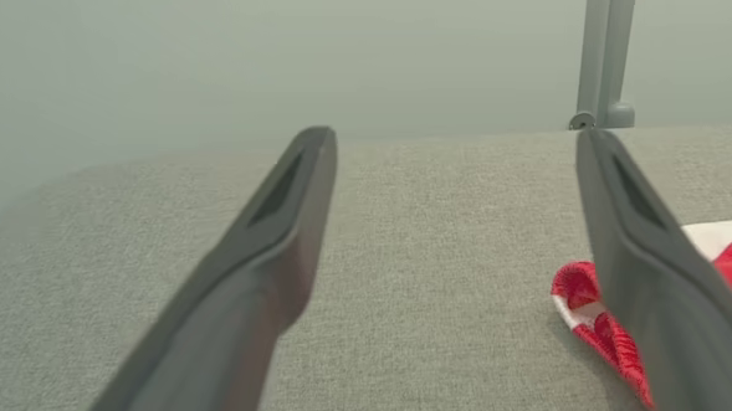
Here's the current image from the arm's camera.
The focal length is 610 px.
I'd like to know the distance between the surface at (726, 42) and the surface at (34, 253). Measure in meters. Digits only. 0.809
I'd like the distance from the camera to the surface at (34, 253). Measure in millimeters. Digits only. 433
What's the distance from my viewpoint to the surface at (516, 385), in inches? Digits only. 11.7
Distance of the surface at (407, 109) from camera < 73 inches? yes
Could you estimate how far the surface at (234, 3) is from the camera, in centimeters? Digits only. 73.6
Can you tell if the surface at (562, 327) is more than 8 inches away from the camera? yes
